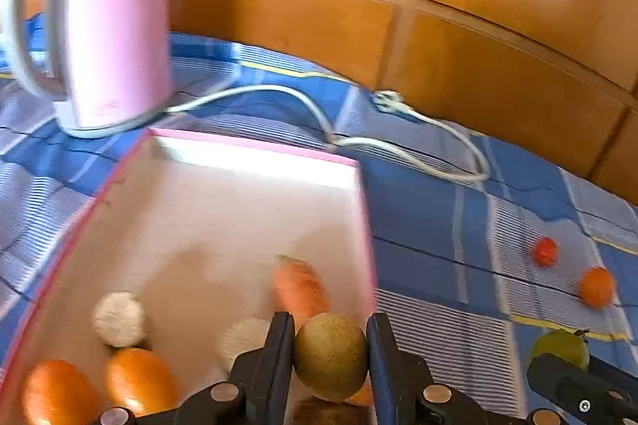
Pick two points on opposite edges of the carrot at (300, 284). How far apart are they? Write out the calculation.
Physical size ≈ 2.7 cm
Edge pixels: (276, 299), (317, 275)
Size in pixels = √((317 − 276)² + (299 − 275)²) = 48 px
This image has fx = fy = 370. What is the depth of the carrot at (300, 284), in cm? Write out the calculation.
Depth = focal length × physical size / size in pixels = 370 × 2.7 / 48 = 20.8 cm
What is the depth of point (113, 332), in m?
0.16
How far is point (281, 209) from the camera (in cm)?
28.6
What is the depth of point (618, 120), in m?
0.43
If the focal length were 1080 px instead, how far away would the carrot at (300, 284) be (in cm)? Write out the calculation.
Depth = focal length × physical size / size in pixels = 1080 × 2.7 / 48 = 60.8 cm
